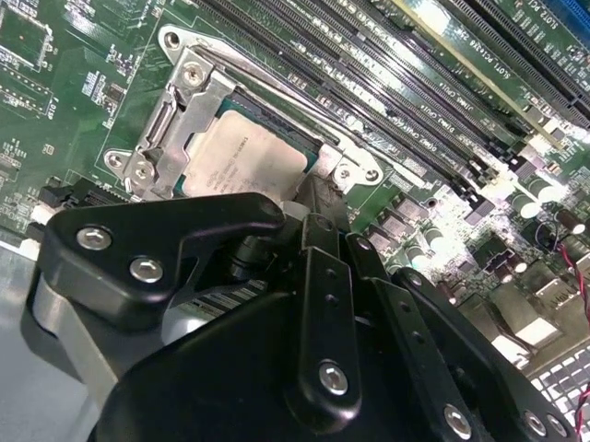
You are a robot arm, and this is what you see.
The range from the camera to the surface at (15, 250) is 169 mm.
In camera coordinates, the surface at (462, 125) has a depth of 146 mm.
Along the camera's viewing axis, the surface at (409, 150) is 153 mm out.
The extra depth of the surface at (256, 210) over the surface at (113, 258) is 41 mm.
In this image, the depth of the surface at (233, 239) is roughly 104 mm.
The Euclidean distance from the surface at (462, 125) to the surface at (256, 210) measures 94 mm.
